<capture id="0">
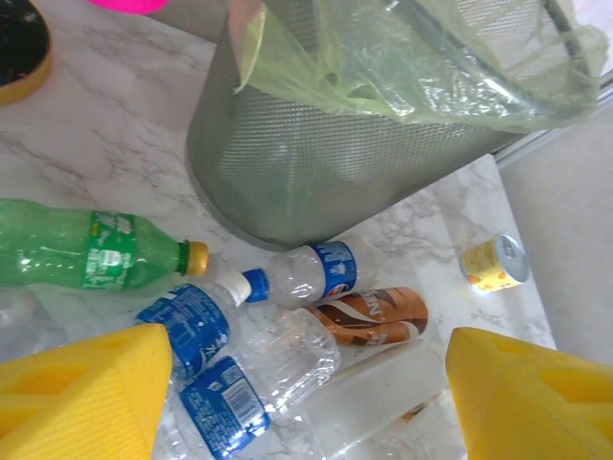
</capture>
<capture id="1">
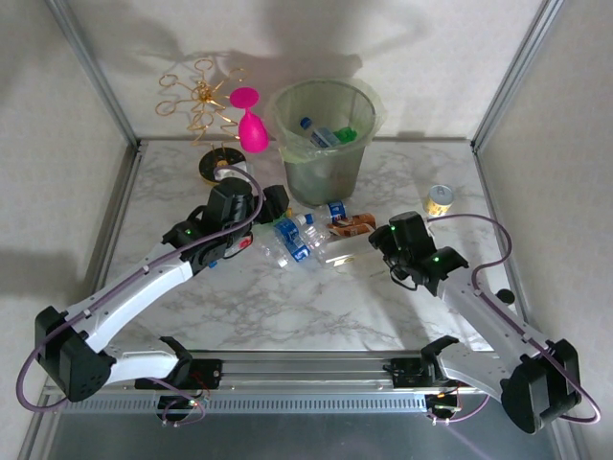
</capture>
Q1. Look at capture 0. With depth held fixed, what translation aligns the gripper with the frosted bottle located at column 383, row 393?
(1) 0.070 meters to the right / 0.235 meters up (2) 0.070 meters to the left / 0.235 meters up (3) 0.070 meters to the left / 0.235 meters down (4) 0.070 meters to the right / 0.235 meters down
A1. (4)

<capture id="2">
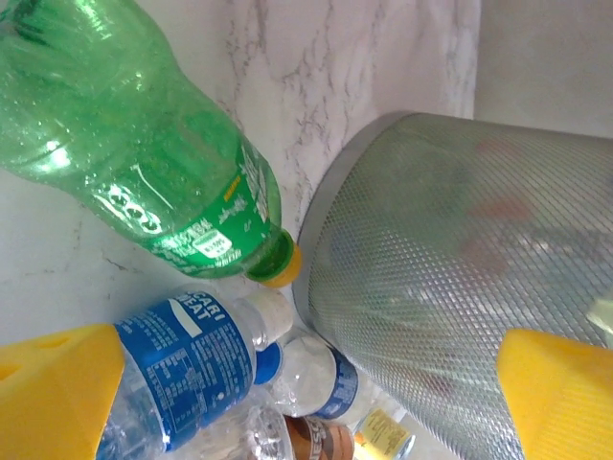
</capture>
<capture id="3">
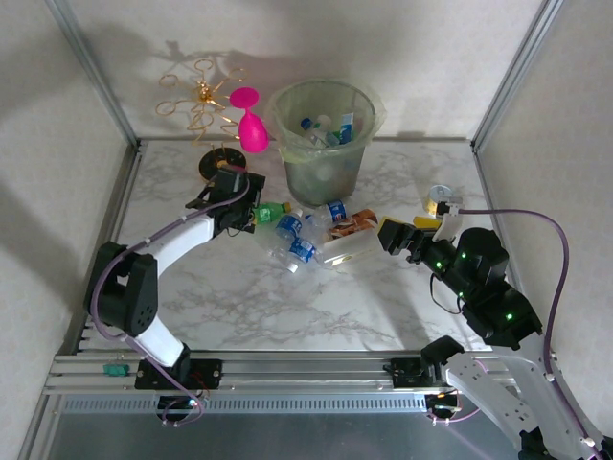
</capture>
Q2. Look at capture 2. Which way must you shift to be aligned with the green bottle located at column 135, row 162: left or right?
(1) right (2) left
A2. (2)

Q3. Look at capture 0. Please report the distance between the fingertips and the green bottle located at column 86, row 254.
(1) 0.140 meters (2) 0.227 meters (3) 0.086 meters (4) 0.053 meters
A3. (2)

